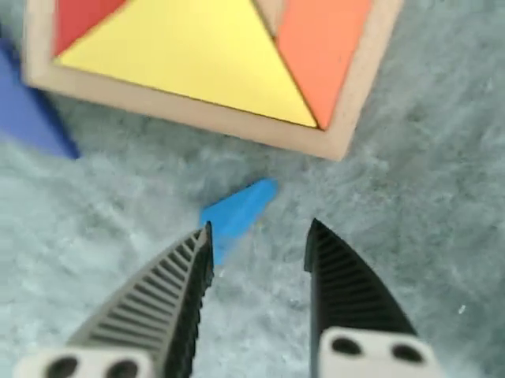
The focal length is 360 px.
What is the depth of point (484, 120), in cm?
13.1
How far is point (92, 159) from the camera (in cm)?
14.8
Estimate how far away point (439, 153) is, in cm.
13.6
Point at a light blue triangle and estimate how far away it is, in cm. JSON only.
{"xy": [237, 213], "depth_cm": 14.6}
